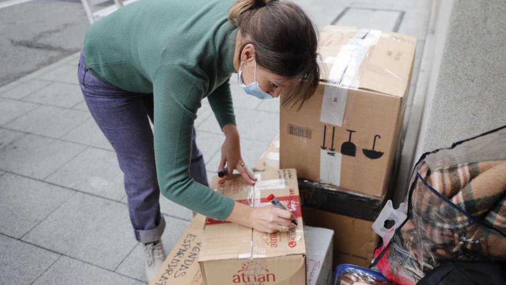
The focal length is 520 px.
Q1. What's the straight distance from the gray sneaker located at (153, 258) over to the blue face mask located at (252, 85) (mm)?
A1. 878 mm

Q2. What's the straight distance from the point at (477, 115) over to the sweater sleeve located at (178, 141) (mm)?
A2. 795 mm

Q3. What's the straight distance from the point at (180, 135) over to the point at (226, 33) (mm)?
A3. 284 mm

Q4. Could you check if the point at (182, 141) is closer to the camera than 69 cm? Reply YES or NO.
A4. NO

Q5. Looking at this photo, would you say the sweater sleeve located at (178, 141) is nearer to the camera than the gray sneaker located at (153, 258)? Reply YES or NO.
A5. YES

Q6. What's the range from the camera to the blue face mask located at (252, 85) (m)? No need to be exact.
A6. 1.35 m

